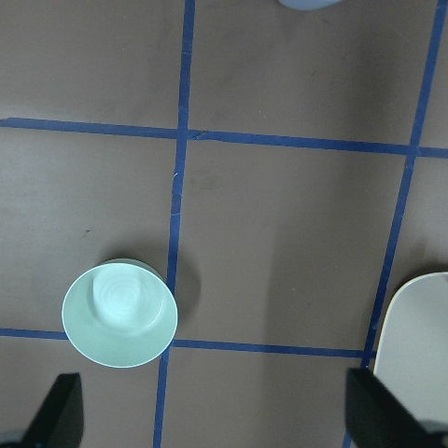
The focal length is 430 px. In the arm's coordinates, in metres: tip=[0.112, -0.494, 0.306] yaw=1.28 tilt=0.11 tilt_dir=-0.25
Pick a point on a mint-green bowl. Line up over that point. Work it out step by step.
Mint-green bowl: at (119, 310)
Where the gripper would land: (190, 218)
Gap right in the image ≈ -0.082 m
Gap up in the image ≈ -0.103 m
Image right, in the arm's axes = (cos(yaw), sin(yaw)) = (cos(1.28), sin(1.28)) = (0.287, 0.958)
Image up, in the arm's axes = (-sin(yaw), cos(yaw)) = (-0.958, 0.287)
Move = gap right × image right + gap up × image up = -0.082 × (0.287, 0.958) + (-0.103) × (-0.958, 0.287) = (0.075, -0.108) m
New position = tip + move = (0.112, -0.494) + (0.075, -0.108) = (0.187, -0.602) m
Length of the move = √(0.075² + (-0.108)²) = 0.131 m
Already lined up (within 0.02 m)? 0.131 ≥ 0.02, so no
